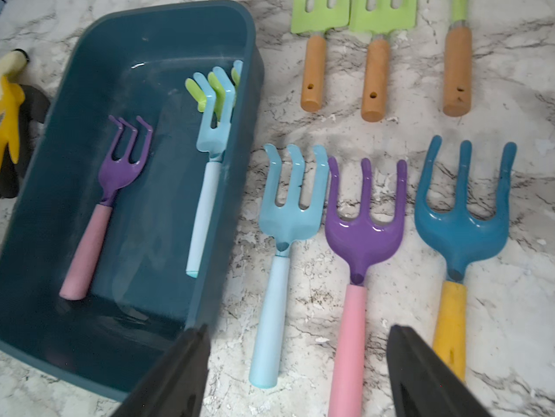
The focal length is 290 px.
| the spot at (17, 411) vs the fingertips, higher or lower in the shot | lower |
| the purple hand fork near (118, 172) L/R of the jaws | left |
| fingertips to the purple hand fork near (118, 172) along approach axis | 263 millimetres |
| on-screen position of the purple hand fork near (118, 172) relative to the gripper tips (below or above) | above |
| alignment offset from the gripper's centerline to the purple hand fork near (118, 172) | left by 215 millimetres, down by 65 millimetres |
